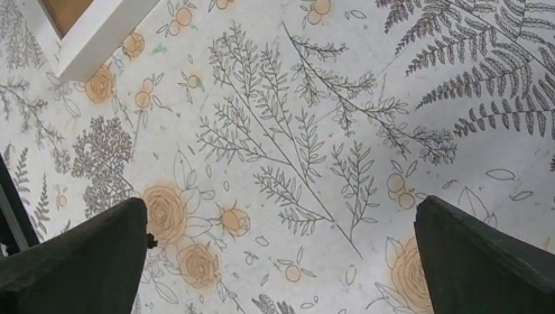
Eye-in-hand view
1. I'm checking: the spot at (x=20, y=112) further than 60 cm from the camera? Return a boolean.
False
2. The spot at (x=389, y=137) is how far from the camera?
25.0 cm.
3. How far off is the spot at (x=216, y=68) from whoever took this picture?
29.8 cm.
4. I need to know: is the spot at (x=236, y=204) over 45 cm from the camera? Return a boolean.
False
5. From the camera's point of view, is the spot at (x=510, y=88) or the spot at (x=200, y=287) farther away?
The spot at (x=200, y=287).
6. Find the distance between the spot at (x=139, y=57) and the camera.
32.5 cm.
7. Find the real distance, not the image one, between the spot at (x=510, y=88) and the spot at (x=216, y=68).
16.5 cm.
